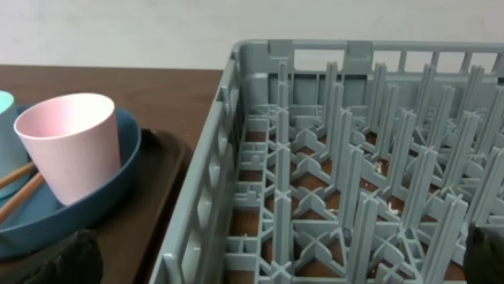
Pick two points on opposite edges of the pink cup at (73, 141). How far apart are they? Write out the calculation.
Real size ~ 7.1 cm
Edge pixels: (35, 165), (115, 117)
Apparent size = sqrt((115 - 35)**2 + (165 - 117)**2) = 93 px
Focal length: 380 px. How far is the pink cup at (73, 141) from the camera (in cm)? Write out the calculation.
Distance = focal length * real size / apparent size = 380 * 7.1 / 93 = 29.0 cm
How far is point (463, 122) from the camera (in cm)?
33.3
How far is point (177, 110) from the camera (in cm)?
49.8
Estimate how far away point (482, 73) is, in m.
0.399
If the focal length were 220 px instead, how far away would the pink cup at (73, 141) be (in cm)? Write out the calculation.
Distance = focal length * real size / apparent size = 220 * 7.1 / 93 = 16.8 cm
